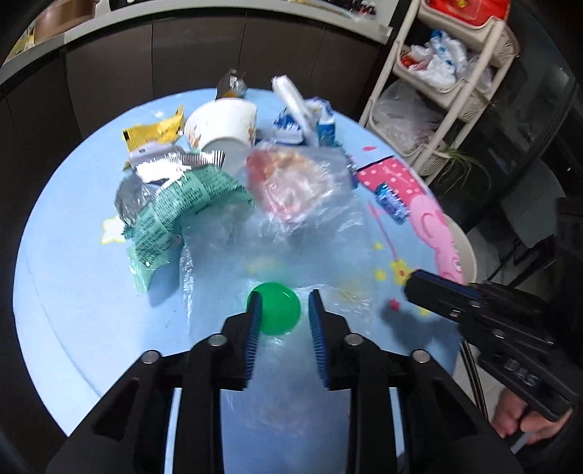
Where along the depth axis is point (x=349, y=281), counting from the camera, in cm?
Its depth is about 17.8 centimetres.
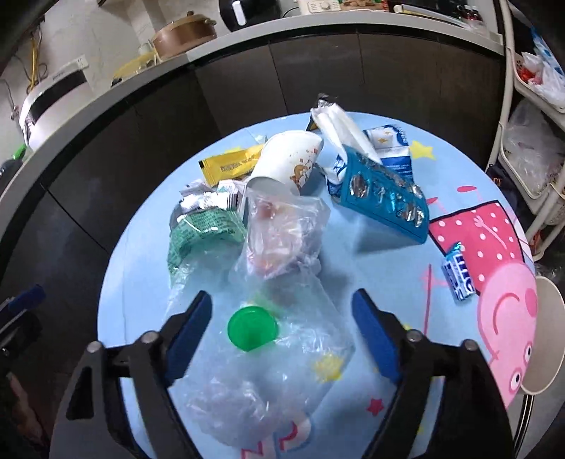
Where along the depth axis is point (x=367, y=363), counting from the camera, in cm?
Its depth is about 12.4 centimetres.
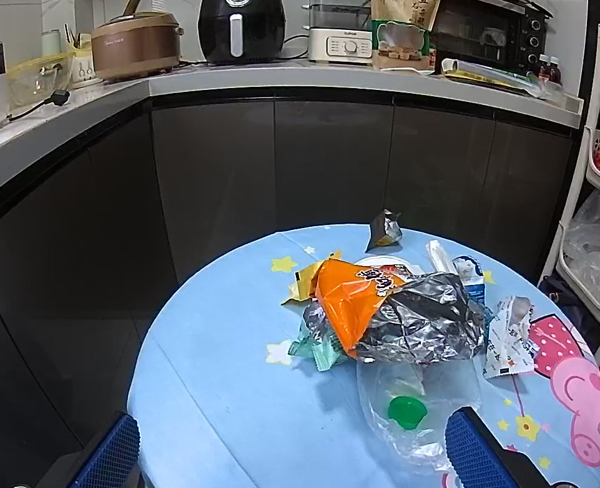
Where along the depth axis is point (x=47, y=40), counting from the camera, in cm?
Its depth is about 101.9 centimetres.
